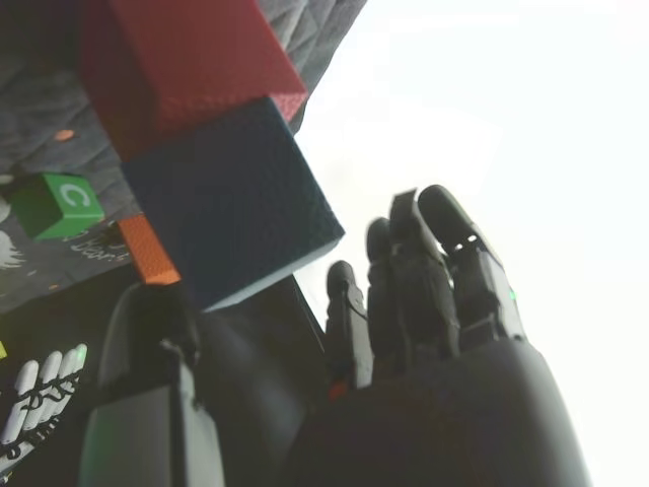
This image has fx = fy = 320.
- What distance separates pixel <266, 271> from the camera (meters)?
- It's 0.094 meters away.
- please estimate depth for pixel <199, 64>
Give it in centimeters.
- I'd estimate 8.9 centimeters.
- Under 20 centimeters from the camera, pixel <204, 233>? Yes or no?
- yes
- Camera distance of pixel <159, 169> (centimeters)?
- Its depth is about 9.9 centimeters.
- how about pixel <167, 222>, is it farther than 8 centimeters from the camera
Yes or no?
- yes
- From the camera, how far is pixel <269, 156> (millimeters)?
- The camera is 98 millimeters from pixel <269, 156>.
